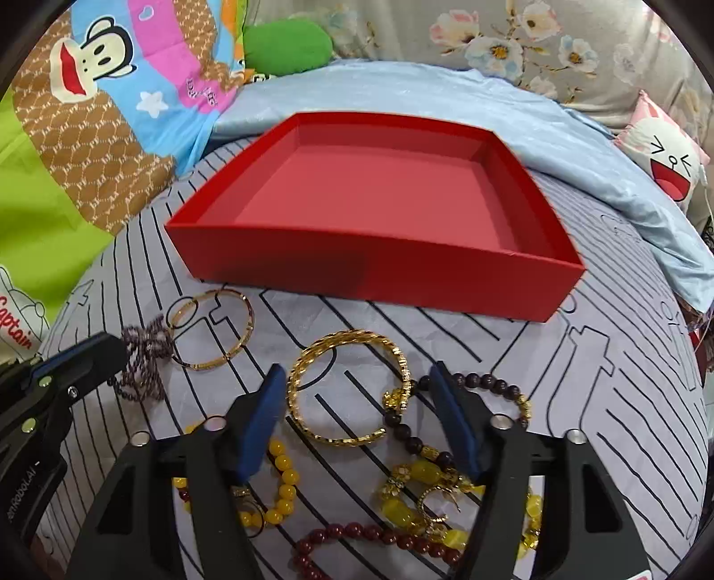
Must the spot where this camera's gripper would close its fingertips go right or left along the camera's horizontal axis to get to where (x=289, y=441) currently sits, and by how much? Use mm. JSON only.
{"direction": "left", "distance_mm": 33}

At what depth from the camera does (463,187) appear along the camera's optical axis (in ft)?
0.808

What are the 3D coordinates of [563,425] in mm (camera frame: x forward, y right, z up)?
(109, 113, -69)

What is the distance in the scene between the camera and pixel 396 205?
22.1 cm

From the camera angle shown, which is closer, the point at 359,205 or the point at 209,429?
the point at 209,429

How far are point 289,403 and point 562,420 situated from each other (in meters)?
0.147

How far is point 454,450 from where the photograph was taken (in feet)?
0.248

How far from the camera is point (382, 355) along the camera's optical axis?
0.141m

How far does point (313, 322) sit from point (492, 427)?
0.358 ft

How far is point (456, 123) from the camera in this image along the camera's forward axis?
10.12 inches

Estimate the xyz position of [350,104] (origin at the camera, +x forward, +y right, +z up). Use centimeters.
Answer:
(33.9, -1.2, 29.3)

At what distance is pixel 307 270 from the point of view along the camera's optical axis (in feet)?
0.478

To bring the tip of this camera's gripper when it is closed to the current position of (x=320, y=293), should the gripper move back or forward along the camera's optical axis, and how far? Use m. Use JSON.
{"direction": "forward", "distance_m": 0.032}

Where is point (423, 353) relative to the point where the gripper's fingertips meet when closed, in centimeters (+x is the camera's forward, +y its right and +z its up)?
(1.1, 3.3, 0.9)

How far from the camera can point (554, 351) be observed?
0.137m

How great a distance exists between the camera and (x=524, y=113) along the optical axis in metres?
0.434

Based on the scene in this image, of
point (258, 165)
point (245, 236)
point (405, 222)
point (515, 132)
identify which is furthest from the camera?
point (515, 132)

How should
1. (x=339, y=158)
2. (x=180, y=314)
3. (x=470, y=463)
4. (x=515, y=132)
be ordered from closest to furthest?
(x=470, y=463) → (x=180, y=314) → (x=339, y=158) → (x=515, y=132)

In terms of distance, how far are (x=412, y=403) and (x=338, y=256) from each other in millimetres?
80

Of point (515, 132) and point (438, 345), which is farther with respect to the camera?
point (515, 132)

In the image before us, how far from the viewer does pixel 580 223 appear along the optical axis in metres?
0.224

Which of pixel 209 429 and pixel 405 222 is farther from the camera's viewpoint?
pixel 405 222

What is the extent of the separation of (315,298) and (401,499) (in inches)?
4.67

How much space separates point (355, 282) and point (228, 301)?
83 millimetres

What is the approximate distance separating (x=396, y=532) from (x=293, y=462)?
5.6 cm

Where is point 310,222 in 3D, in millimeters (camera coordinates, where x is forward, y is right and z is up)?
(206, -37, 60)

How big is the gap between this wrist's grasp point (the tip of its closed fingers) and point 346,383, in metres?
0.008
